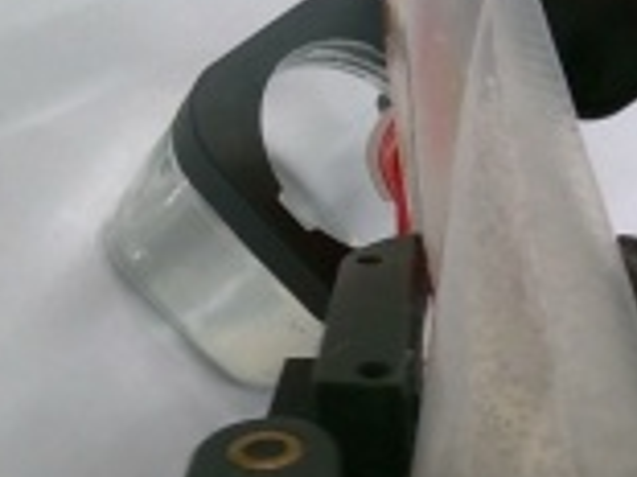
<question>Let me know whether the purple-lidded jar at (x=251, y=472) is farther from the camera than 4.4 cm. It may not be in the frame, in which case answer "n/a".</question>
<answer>n/a</answer>
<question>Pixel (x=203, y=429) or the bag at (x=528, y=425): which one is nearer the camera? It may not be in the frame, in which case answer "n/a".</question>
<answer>the bag at (x=528, y=425)</answer>
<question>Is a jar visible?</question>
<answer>yep</answer>
